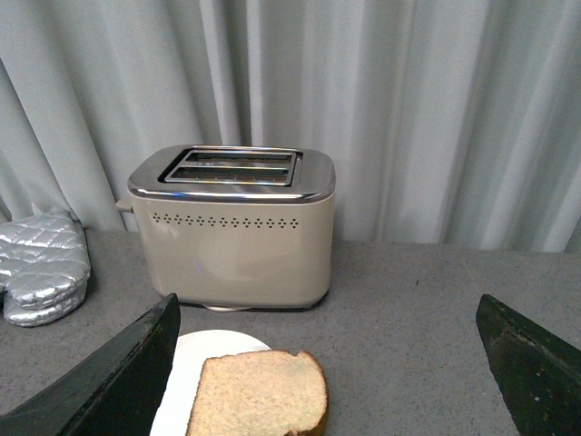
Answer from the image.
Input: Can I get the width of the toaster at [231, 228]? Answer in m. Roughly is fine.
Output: Around 0.23 m across.
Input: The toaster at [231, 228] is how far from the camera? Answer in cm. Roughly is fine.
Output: Estimated at 42 cm.
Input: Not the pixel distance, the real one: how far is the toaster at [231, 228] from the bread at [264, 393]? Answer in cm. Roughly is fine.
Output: About 18 cm, straight-line.
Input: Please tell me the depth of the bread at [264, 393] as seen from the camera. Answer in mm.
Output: Approximately 358 mm.
